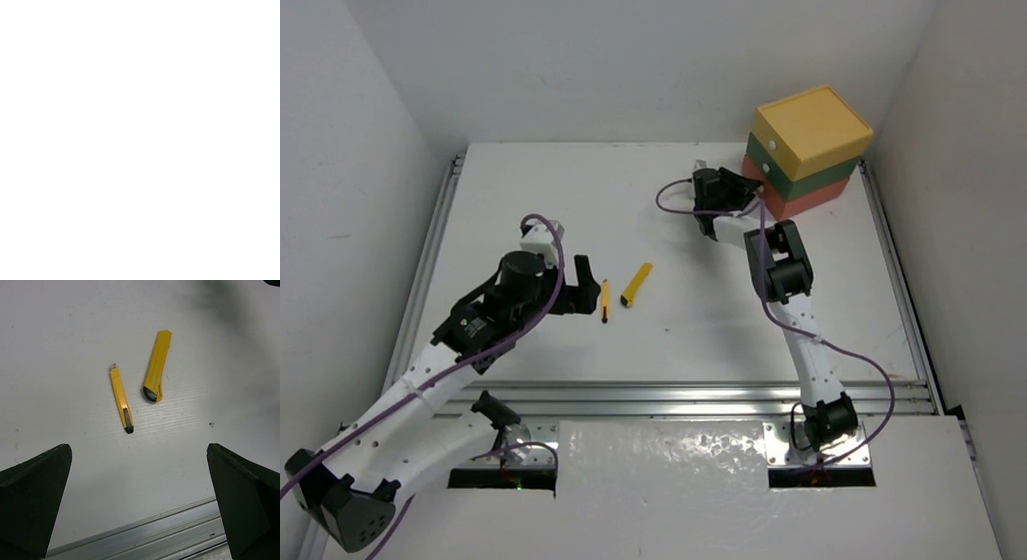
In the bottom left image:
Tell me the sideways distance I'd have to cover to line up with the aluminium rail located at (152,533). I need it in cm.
right 1.3cm
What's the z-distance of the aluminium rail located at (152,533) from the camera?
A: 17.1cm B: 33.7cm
B
